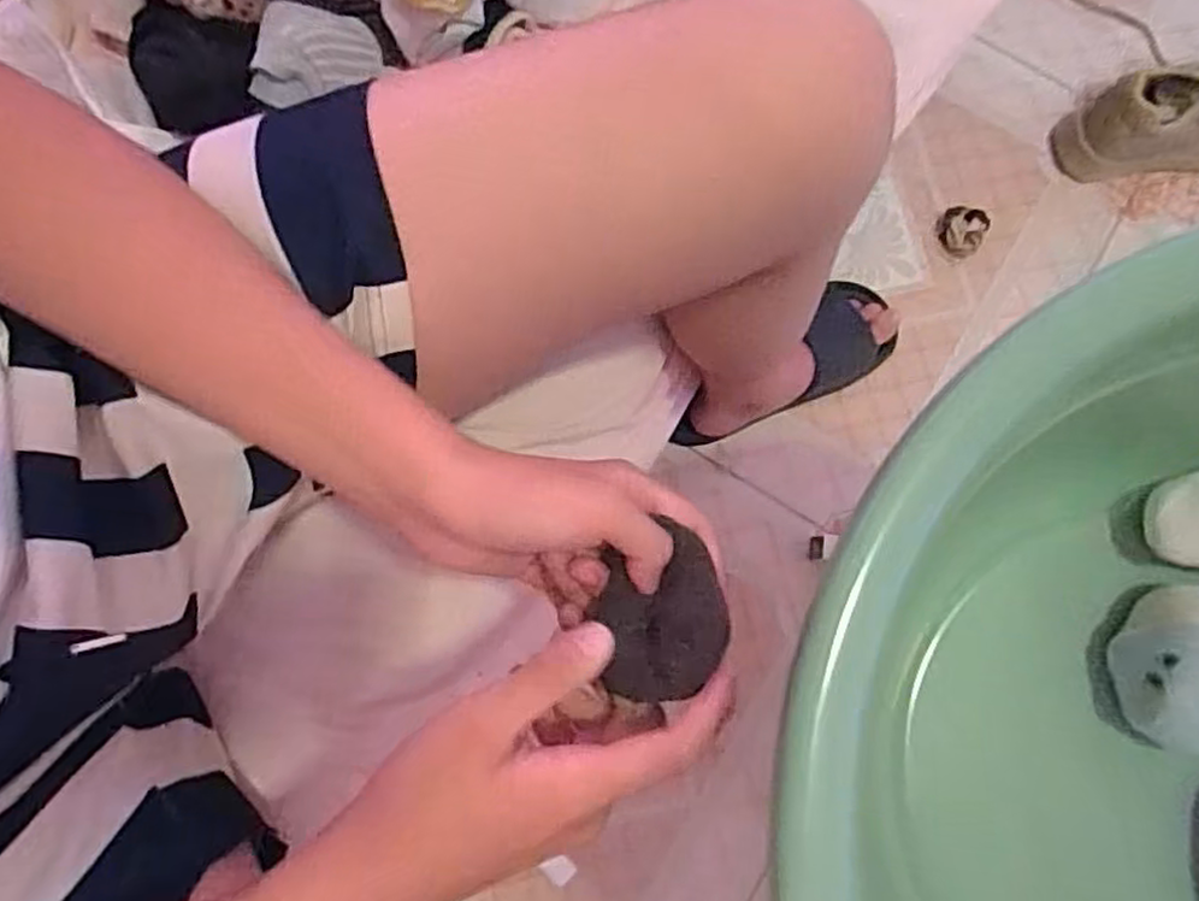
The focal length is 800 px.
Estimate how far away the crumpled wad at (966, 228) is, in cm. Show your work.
Endpoints: (934, 229), (990, 229)
Real size: about 6.1 cm
Size in the image = 990 - 934 = 56 px
Depth = focal length * real size / size in the image = 800 * 6.1 / 56 = 87.1 cm
